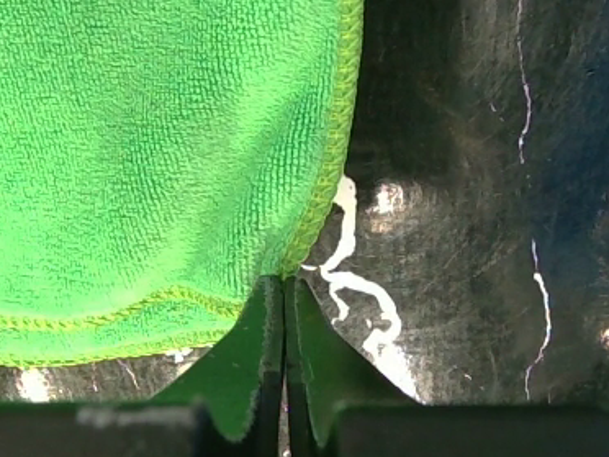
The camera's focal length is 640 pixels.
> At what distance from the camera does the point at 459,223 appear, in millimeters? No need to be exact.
The point at 459,223 sits about 164 mm away.
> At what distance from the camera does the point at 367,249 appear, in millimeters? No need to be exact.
The point at 367,249 sits about 169 mm away.
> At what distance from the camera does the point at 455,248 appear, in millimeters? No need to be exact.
The point at 455,248 sits about 168 mm away.
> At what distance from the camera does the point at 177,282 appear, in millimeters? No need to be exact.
The point at 177,282 sits about 168 mm away.
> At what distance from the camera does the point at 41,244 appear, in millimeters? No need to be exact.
The point at 41,244 sits about 167 mm away.
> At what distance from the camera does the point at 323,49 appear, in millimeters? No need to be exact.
The point at 323,49 sits about 135 mm away.
